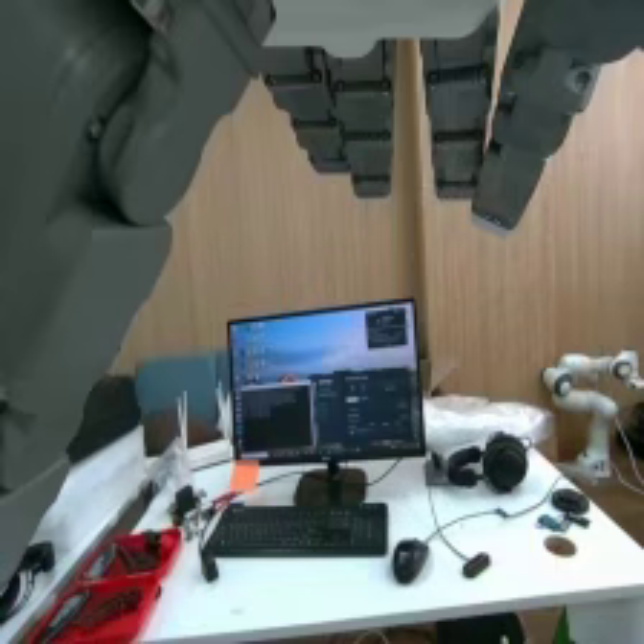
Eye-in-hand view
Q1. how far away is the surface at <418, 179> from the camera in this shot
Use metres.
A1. Roughly 2.58 m.

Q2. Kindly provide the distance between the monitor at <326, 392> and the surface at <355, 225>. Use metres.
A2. Estimated: 1.80 m.

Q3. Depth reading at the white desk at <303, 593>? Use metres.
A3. Depth: 0.80 m.

